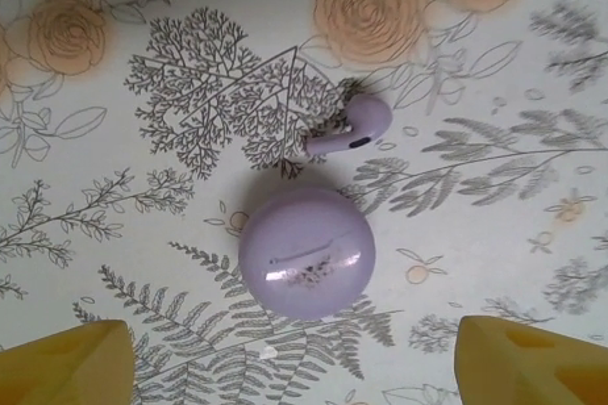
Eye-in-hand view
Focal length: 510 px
Q: distance between the round lilac pod seen at (x=305, y=251) and the small lilac earbud seen at (x=369, y=116)?
Answer:
0.051 meters
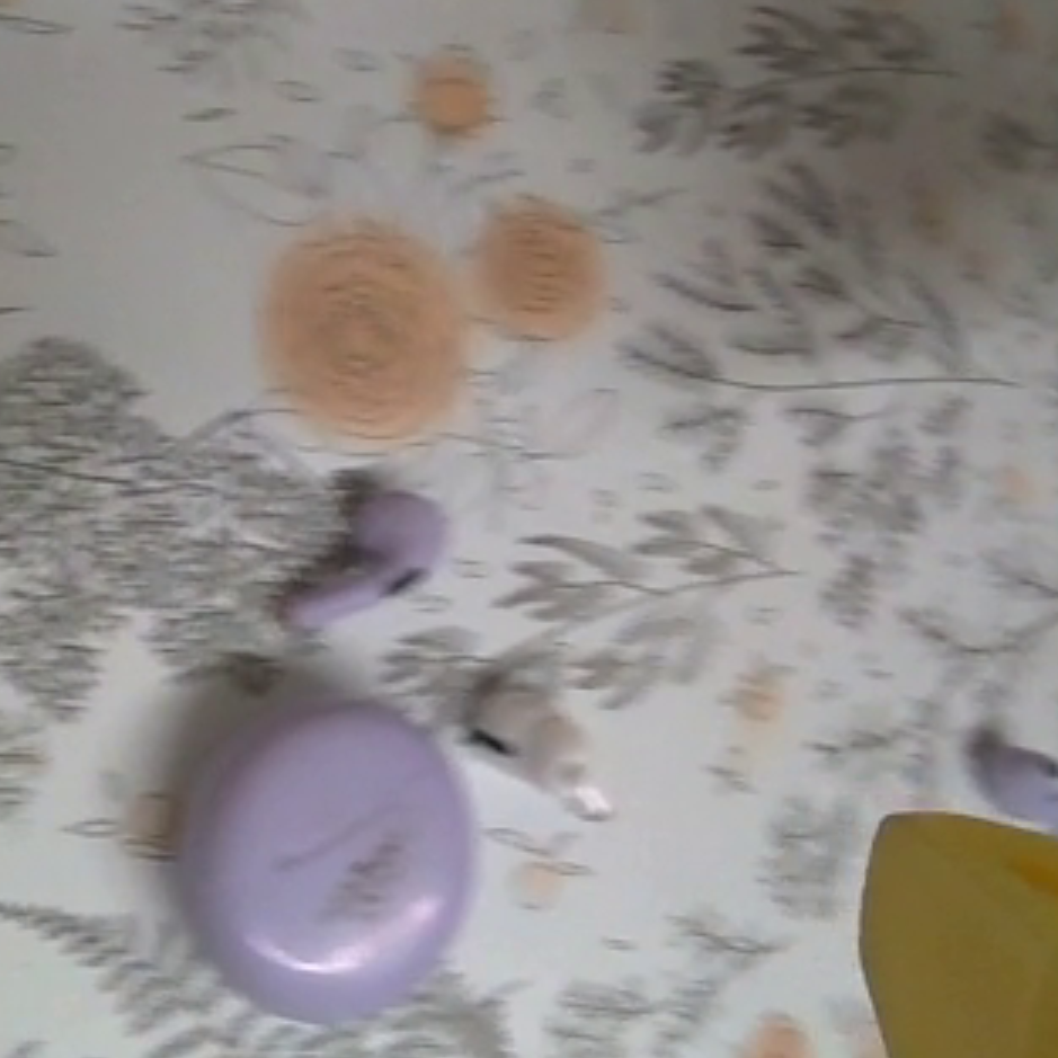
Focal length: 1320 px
Q: distance between the white earbud seen at (x=529, y=728) and the lilac earbud seen at (x=370, y=549)?
Answer:
0.042 meters
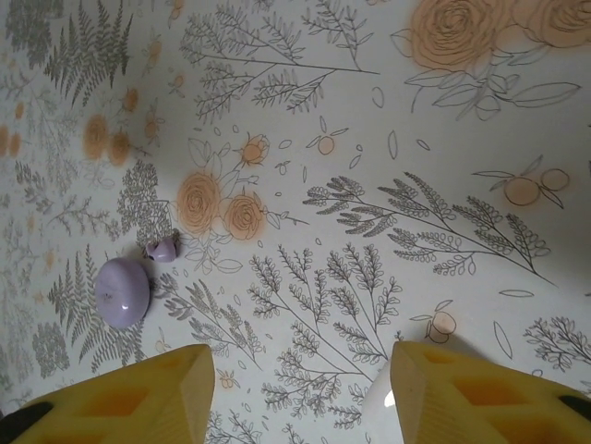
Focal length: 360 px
Q: distance between the pod seen at (x=123, y=291) and the earbud seen at (x=163, y=247)?
Answer:
0.043 meters
